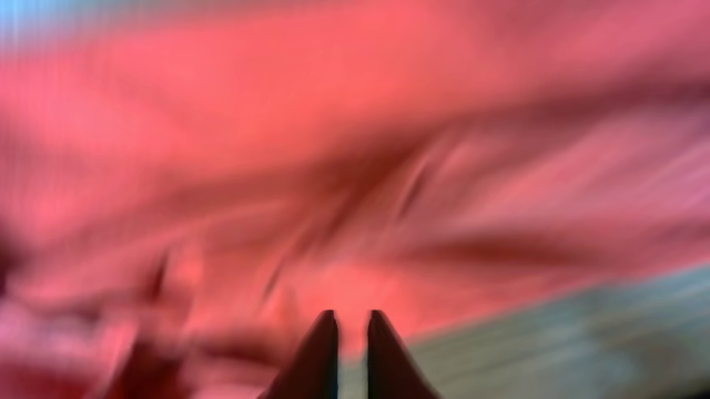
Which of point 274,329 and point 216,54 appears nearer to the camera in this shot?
point 216,54

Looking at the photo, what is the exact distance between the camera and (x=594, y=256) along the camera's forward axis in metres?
0.18

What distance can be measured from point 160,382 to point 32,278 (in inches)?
2.76

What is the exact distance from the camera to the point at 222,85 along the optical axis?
117mm

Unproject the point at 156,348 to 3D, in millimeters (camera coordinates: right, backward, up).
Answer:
(-87, -156, -65)

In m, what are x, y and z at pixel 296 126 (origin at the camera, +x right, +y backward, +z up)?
(-0.021, -0.127, 0.026)

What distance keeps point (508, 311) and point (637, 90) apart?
11.8cm

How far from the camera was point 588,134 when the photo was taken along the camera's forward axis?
0.15 metres

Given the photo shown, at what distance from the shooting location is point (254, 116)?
0.404 feet

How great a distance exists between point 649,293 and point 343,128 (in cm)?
20.4

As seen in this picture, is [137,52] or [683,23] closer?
[137,52]

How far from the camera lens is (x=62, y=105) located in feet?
0.36

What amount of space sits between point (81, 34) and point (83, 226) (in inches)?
2.56

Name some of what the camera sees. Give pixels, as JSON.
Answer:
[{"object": "red T-shirt", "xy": [333, 166]}]

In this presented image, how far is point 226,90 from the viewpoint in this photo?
118 mm

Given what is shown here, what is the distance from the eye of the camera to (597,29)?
13.3cm

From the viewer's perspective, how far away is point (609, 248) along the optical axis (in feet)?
0.60

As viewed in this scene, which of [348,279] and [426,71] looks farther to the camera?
[348,279]
